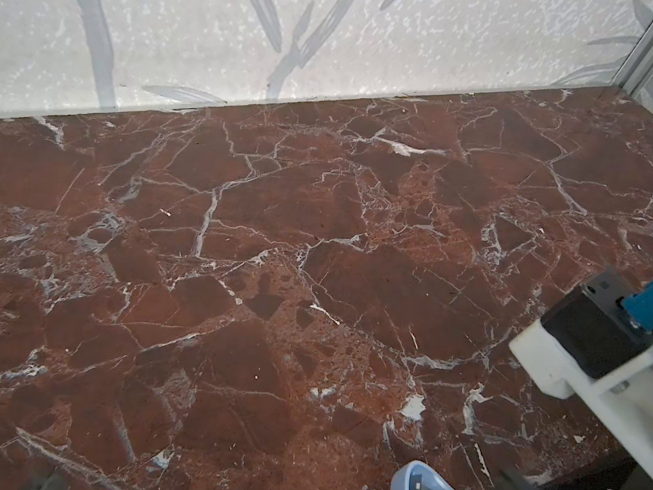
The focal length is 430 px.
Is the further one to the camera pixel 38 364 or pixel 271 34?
pixel 271 34

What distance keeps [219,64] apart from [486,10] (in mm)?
363

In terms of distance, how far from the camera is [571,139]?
60.4 cm

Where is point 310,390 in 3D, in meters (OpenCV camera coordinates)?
(-0.013, 0.096, 0.305)

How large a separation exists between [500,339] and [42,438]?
340mm

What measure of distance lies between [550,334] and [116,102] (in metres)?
0.493

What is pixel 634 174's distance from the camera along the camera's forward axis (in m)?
0.577

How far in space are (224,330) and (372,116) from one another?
34.0 centimetres

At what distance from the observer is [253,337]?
1.054 ft

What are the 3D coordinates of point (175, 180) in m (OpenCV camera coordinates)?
(-0.150, -0.059, 0.410)

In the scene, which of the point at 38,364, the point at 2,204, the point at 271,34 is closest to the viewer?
the point at 38,364

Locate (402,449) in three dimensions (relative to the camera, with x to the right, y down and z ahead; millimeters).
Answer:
(48, 128, 294)

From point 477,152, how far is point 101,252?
1.414 ft

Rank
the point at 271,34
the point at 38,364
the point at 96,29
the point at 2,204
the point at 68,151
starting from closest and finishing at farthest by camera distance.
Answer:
the point at 38,364 → the point at 2,204 → the point at 68,151 → the point at 96,29 → the point at 271,34

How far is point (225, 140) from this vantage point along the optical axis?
46.4cm

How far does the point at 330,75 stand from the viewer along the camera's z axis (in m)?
0.580

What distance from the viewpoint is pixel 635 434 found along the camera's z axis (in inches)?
6.89

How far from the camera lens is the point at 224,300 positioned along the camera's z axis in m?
0.336

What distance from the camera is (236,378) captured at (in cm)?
29.8

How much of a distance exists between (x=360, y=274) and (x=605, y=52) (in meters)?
0.622

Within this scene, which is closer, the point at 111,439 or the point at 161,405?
the point at 111,439

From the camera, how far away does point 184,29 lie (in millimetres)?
470
